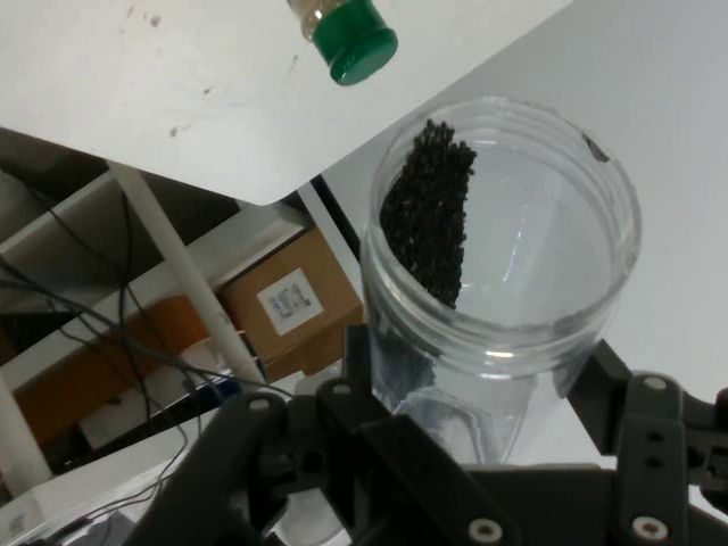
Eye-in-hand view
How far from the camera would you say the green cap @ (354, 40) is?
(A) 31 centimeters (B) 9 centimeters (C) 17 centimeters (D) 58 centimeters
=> A
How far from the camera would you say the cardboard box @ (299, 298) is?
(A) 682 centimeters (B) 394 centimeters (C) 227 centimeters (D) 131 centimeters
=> D
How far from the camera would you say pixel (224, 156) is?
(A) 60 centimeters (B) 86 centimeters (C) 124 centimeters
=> A
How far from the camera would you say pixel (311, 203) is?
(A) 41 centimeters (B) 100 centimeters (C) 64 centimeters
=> B
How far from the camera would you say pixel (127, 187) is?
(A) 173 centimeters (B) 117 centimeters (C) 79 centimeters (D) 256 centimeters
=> B
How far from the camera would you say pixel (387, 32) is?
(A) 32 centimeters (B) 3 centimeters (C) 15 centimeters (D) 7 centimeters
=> A
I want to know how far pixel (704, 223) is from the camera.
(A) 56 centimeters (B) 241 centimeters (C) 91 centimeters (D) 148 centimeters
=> C
